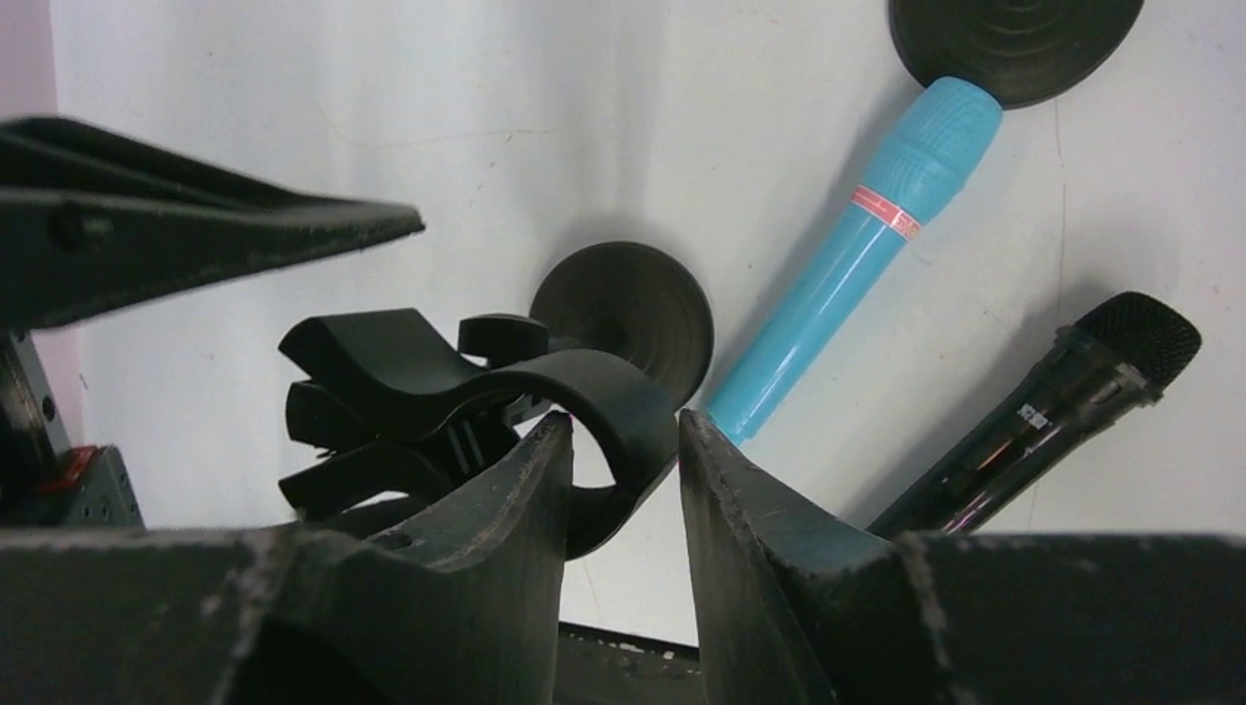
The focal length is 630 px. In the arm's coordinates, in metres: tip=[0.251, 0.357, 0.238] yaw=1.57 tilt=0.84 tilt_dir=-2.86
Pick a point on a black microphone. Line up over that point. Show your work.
Black microphone: at (1127, 348)
Going straight down, the gripper lands at: (626, 427)
Gap right in the picture ≈ 0.174 m
Gap up in the picture ≈ 0.009 m
Picture right, in the arm's axes = (cos(yaw), sin(yaw)) = (cos(1.57), sin(1.57)) = (0.001, 1.000)
Picture up, in the arm's axes = (-sin(yaw), cos(yaw)) = (-1.000, 0.001)
Move = gap right * picture right + gap up * picture up = 0.174 * (0.001, 1.000) + 0.009 * (-1.000, 0.001) = (-0.009, 0.174) m
Target = tip + move = (0.251, 0.357) + (-0.009, 0.174) = (0.242, 0.531) m
Distance to move = sqrt((-0.009)^2 + 0.174^2) = 0.174 m
Lined up to begin with (within 0.02 m)? 0.174 >= 0.02, so no
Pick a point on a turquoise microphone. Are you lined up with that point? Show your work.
Turquoise microphone: at (936, 143)
Going straight down, the gripper lands at: (626, 427)
Gap right in the picture ≈ 0.092 m
Gap up in the picture ≈ 0.101 m
Picture right, in the arm's axes = (cos(yaw), sin(yaw)) = (cos(1.57), sin(1.57)) = (0.001, 1.000)
Picture up, in the arm's axes = (-sin(yaw), cos(yaw)) = (-1.000, 0.001)
Move = gap right * picture right + gap up * picture up = 0.092 * (0.001, 1.000) + 0.101 * (-1.000, 0.001) = (-0.101, 0.092) m
Target = tip + move = (0.251, 0.357) + (-0.101, 0.092) = (0.150, 0.449) m
Distance to move = sqrt((-0.101)^2 + 0.092^2) = 0.137 m
Lined up (within 0.02 m)? 0.137 >= 0.02, so no
